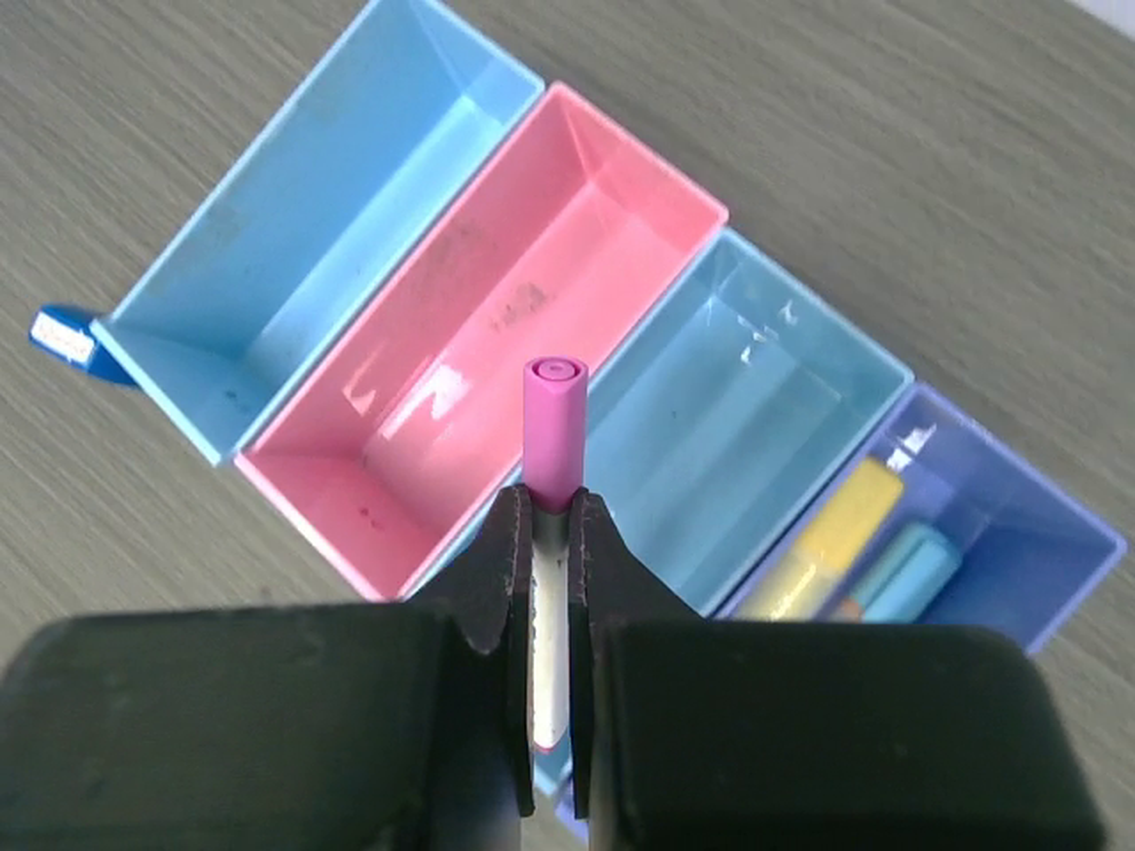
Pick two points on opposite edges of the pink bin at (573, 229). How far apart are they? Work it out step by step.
True size ≈ 16.7 cm
Opposite edges: (310, 542), (643, 147)
Size in the image = √((643 − 310)² + (542 − 147)²) = 517 px
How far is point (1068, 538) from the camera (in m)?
0.213
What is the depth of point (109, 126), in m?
0.337
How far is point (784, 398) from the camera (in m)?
0.275
